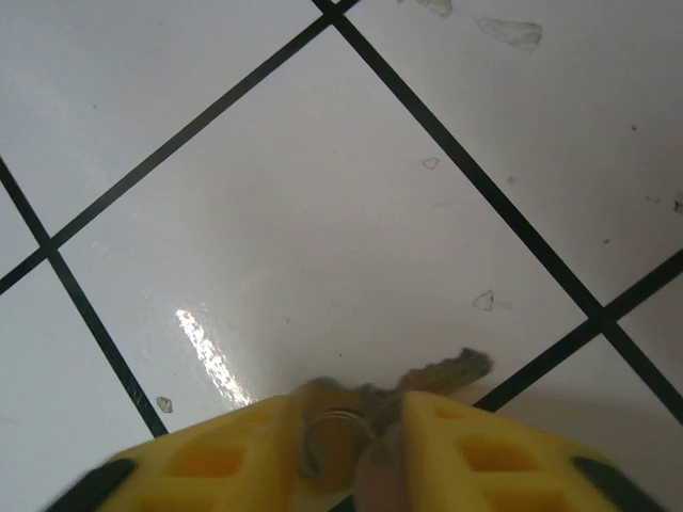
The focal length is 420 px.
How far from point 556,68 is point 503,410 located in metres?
0.080

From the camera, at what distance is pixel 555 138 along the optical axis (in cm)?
9.8

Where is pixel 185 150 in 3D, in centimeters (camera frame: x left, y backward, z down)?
(4.2, -11.2, -2.9)

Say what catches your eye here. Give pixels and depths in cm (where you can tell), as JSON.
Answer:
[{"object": "small silvery split ring", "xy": [326, 427]}, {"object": "tiny lilac-headed key", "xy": [443, 373], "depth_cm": 9.6}, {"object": "glossy white tile floor", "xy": [320, 213], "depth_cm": 10.4}]

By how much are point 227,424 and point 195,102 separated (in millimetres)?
83

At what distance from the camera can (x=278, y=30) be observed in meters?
0.112

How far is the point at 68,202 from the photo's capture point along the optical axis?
0.116 meters

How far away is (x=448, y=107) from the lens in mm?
102

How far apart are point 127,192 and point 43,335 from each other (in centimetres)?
4.5

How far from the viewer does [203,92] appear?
0.113m

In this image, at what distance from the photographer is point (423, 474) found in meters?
0.074

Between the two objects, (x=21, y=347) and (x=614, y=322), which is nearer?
(x=614, y=322)

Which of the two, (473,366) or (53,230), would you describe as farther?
(53,230)

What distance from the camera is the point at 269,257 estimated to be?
0.105 metres

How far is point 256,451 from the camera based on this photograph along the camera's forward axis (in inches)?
2.60

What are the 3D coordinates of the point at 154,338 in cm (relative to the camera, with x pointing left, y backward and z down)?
(4.8, -10.7, 2.0)

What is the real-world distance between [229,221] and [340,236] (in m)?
0.029

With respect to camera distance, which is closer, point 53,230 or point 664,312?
point 664,312
